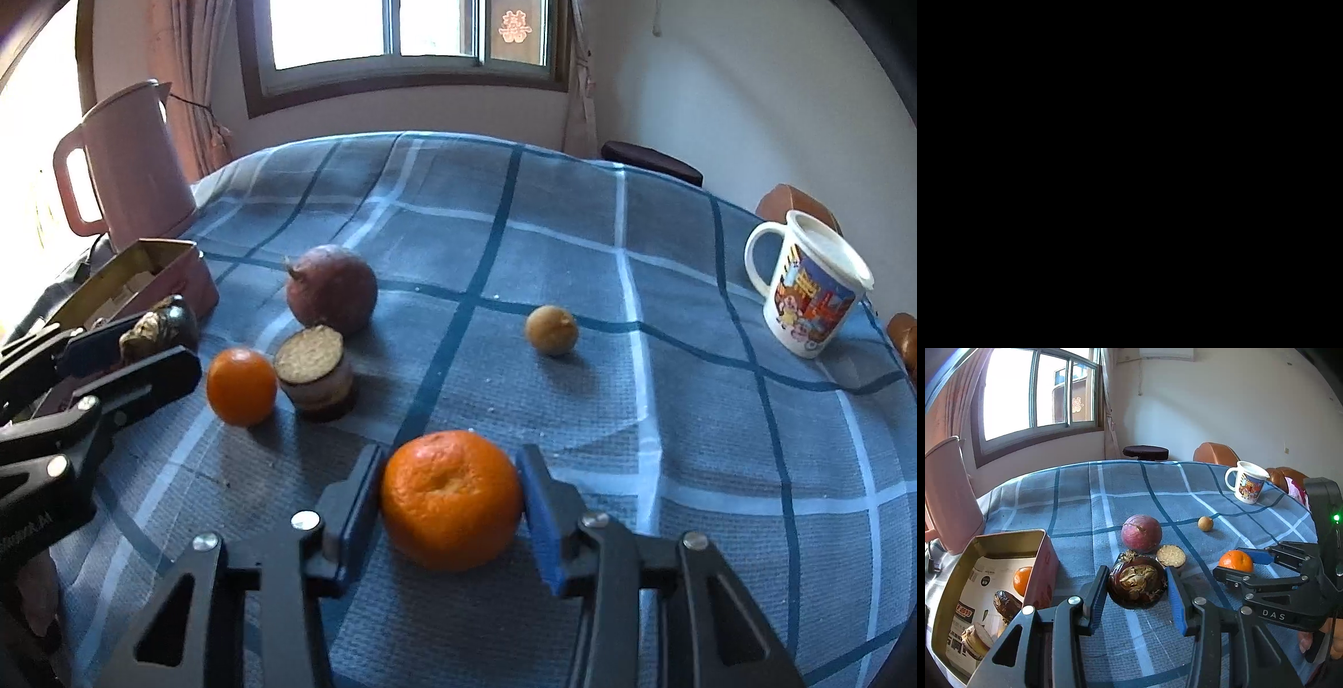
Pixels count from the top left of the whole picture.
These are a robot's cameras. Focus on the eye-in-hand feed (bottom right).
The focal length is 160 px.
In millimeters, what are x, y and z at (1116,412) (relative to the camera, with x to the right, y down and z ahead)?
(-306, -1847, 2055)

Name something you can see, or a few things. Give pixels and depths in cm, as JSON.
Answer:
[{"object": "open tin", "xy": [1003, 537], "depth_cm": 16.7}, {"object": "dark mangosteen", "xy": [1136, 585], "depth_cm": 9.8}]

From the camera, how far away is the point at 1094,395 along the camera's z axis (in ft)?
5.203

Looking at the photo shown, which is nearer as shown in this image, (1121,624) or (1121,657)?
(1121,657)

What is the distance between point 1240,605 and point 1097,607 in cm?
16.3

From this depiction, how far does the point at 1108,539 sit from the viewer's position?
0.229 meters

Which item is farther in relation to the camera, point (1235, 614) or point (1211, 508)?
point (1211, 508)

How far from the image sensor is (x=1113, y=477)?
352 mm

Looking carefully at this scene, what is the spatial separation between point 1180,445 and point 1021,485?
2405 mm

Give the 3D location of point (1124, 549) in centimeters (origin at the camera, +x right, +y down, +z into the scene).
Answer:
(-1.5, 2.8, 21.4)

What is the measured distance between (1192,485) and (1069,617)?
396mm

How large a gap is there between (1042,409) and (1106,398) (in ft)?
3.506

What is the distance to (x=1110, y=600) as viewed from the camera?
0.154m

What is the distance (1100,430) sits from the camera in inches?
76.57

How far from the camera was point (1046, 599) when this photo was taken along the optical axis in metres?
0.129

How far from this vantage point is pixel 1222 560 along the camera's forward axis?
0.169 meters

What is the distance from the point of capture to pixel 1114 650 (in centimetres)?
11.1

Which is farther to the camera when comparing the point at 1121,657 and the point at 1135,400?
the point at 1135,400
